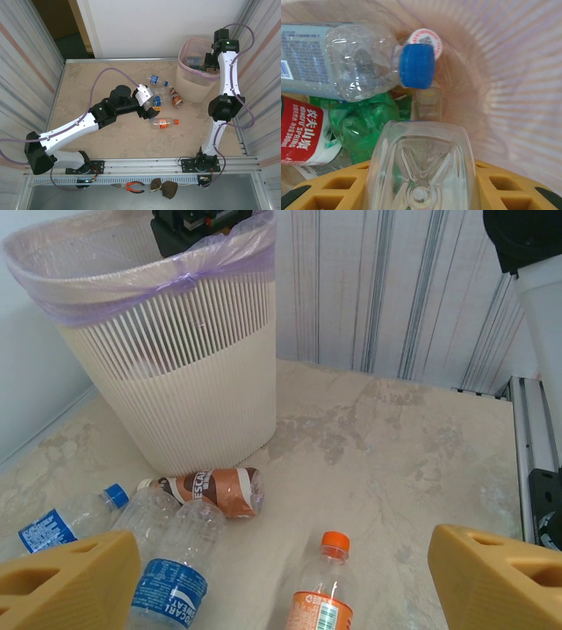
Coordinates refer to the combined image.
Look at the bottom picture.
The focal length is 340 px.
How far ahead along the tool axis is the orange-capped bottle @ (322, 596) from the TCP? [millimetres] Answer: 137 mm from the fingertips.
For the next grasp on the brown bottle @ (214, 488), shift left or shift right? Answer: From what I can see, left.
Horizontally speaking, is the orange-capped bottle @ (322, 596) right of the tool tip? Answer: Yes
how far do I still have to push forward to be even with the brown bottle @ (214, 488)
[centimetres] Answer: About 26 cm along the axis.
